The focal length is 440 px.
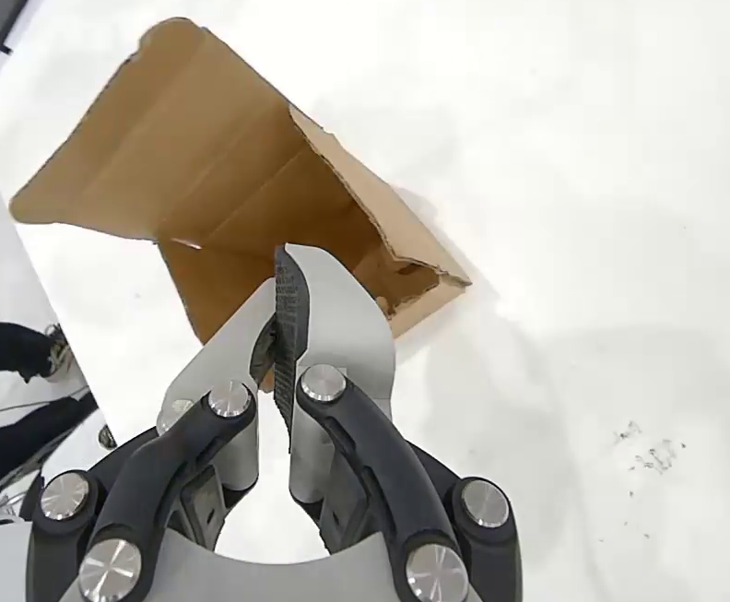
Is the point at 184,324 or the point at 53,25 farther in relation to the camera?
the point at 53,25

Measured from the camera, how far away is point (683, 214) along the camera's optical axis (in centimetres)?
21.6

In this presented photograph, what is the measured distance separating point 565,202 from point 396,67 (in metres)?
0.12

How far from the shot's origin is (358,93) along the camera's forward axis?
0.27 metres

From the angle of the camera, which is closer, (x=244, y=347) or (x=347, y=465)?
(x=347, y=465)

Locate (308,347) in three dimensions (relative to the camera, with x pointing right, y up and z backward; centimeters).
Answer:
(-1.4, -1.1, -9.4)

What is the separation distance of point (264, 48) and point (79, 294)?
252 mm

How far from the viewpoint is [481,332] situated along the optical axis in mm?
244

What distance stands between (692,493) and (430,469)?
0.19 m

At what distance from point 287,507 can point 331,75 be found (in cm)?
27.3

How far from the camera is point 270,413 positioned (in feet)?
0.93

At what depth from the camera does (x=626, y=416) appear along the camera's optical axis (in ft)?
0.73

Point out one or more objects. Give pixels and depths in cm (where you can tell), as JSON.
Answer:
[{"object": "ragged side wall", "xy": [373, 211]}, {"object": "carton", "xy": [242, 192], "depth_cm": 18.1}]

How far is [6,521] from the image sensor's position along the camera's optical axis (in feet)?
1.09

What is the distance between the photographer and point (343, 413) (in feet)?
0.27

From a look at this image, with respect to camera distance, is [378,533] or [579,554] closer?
[378,533]

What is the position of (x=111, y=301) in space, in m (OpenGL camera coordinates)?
(-0.212, -0.004, -0.336)

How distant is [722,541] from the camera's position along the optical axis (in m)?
0.21
